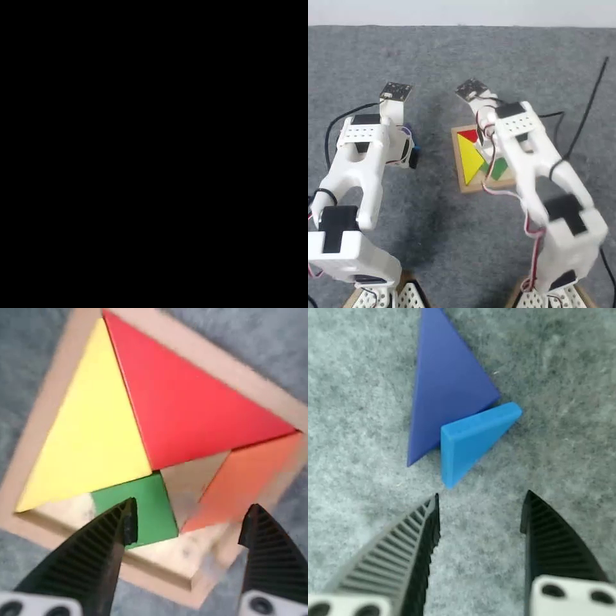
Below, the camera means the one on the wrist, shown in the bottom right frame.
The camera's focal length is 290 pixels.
### Let me know the depth of the point at (391, 592). Tell me briefly.
77 mm from the camera.

### Give the depth of the light blue triangle @ (473, 439) relative to the camera. Answer in a sentence.
That's 115 mm.

### Range to the point at (323, 387)? Tell me briefly.
125 mm, roughly.

### what's the real distance the dark blue triangle @ (447, 385) to the light blue triangle @ (473, 439)
Tell me briefly.
Straight line: 24 mm.

### How far away does the dark blue triangle @ (447, 385) sit from the point where this was shot? Tell me briefly.
115 mm or so.

